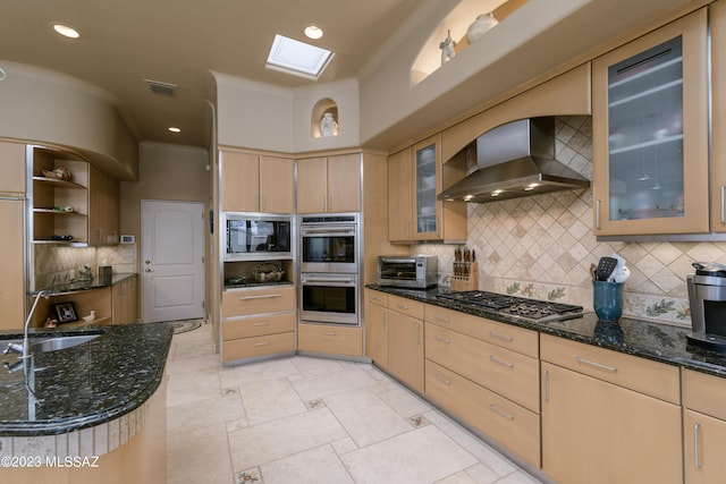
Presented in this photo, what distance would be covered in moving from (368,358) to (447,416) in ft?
3.90

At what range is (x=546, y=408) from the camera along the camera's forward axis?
168cm

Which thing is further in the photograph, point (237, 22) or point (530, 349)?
point (237, 22)

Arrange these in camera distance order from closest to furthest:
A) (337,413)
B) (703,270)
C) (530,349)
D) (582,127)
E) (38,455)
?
(38,455) → (703,270) → (530,349) → (582,127) → (337,413)

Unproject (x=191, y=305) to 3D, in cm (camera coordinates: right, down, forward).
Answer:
(-301, 111, 561)

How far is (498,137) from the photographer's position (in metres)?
2.32

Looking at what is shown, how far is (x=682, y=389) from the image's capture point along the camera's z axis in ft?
3.97

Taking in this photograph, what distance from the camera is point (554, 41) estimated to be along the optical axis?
5.45 feet

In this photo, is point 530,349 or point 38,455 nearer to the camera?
point 38,455

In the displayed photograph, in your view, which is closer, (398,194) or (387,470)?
(387,470)

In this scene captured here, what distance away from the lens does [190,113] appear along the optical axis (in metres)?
4.18

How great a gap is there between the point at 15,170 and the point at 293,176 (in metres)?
2.68

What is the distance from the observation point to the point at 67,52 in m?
2.87

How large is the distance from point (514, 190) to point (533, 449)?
5.19 feet

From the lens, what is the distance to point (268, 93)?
11.5ft

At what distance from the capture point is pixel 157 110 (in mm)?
4082

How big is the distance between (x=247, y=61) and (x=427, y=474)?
3548mm

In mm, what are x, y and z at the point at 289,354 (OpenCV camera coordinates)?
(-829, 1273, 3625)

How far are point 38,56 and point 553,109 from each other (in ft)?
14.2

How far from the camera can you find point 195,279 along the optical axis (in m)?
5.66

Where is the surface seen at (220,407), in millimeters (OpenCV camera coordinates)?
(-1134, 1319, 2547)

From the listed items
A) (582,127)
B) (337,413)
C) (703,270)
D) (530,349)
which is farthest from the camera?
(337,413)

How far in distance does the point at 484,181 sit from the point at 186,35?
265 centimetres
